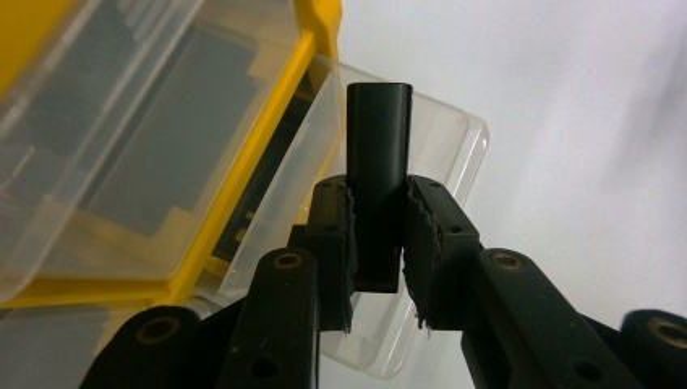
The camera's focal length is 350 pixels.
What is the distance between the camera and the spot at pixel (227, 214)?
~14.0 cm
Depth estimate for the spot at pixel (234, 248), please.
~15.6 cm
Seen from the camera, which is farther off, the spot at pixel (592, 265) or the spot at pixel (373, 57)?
The spot at pixel (373, 57)
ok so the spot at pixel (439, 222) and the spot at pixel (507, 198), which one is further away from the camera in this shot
The spot at pixel (507, 198)
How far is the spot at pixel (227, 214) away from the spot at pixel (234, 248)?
~2.3 cm
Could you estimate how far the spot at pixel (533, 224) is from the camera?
~24.4 cm
